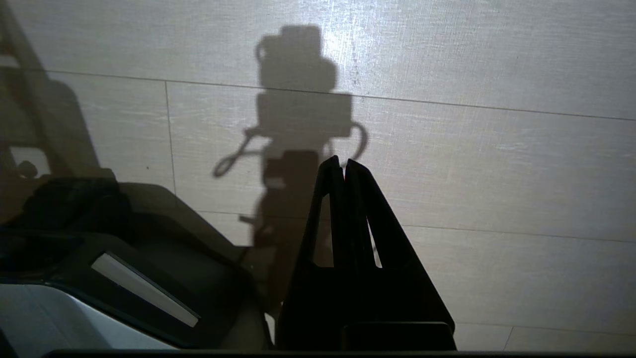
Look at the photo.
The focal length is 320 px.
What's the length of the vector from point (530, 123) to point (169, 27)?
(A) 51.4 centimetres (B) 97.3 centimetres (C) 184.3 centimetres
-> A
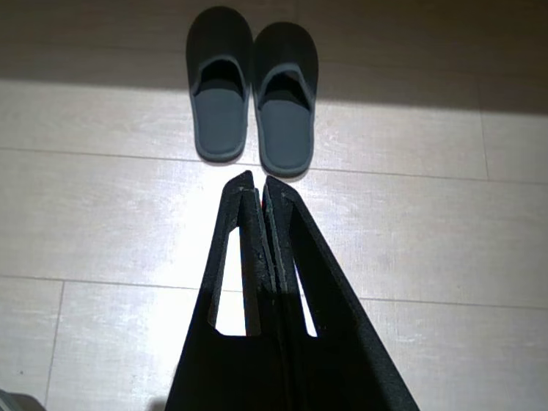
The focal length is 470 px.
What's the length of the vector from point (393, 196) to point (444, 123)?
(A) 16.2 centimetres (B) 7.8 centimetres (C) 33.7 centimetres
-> A
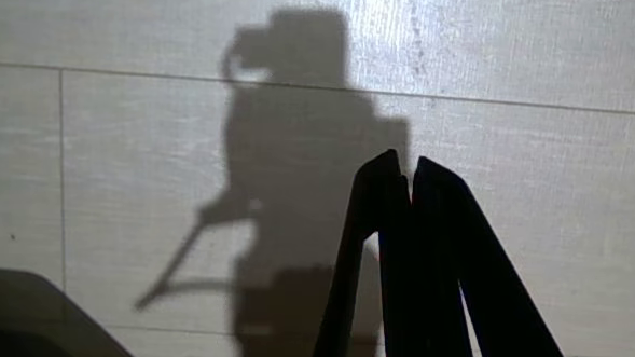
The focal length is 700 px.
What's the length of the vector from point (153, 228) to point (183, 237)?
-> 2.4 centimetres
